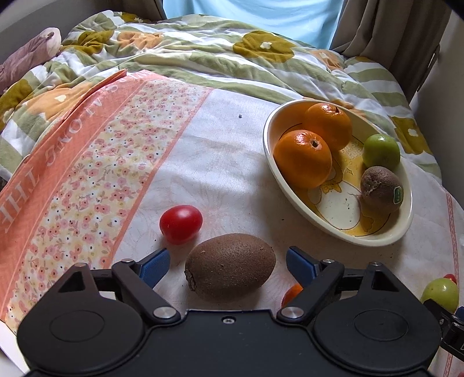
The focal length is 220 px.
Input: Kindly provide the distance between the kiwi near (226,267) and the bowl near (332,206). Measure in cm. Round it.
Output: 13 cm
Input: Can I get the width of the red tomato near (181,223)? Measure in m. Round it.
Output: 0.04 m
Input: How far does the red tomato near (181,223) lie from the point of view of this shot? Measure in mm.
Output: 164 mm
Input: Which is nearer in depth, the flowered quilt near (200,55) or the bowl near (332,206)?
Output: the bowl
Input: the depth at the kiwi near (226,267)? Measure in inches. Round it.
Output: 5 in
